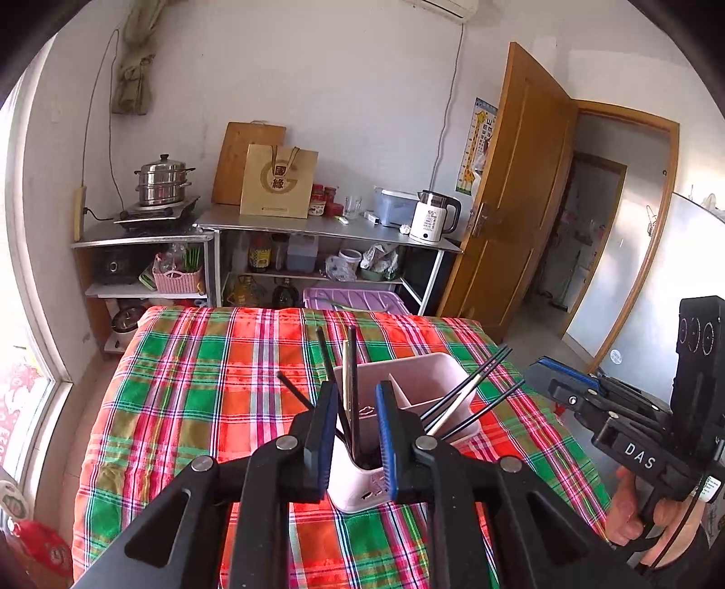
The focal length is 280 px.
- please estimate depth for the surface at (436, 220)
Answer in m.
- 1.163 m
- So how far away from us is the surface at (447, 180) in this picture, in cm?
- 153.2 cm
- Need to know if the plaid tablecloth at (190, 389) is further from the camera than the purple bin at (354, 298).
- nope
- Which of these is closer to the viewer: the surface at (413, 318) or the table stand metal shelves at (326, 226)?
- the surface at (413, 318)
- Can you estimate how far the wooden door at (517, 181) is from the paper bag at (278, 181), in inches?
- 47.3 in
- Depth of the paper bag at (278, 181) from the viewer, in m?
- 1.063 m
